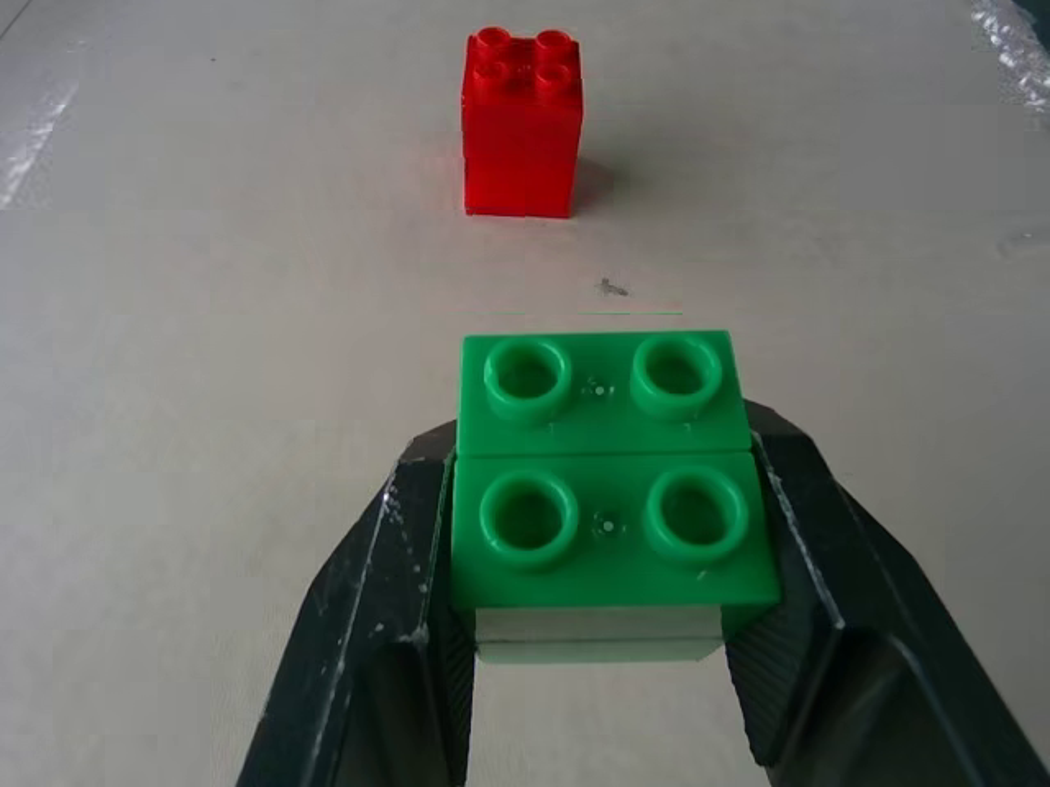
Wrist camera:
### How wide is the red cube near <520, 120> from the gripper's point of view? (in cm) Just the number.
2.7

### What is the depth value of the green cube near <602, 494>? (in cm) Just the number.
6.2

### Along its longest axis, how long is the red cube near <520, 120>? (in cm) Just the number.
4.0

